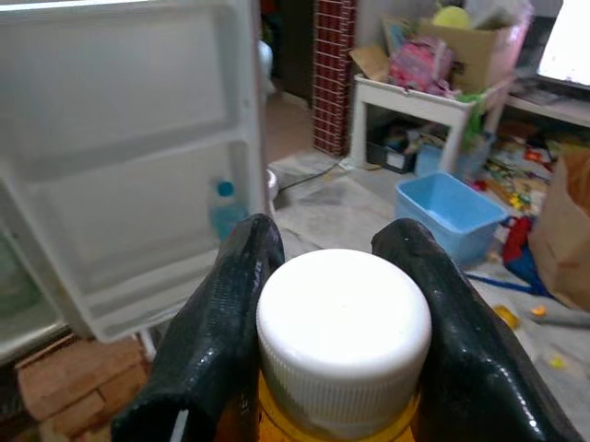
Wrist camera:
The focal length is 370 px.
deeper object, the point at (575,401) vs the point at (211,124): point at (575,401)
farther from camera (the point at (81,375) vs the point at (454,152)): point at (454,152)
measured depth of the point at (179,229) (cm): 70.0
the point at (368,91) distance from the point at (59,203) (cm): 123.0
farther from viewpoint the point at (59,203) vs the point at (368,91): point at (368,91)
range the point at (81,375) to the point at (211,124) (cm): 56.2
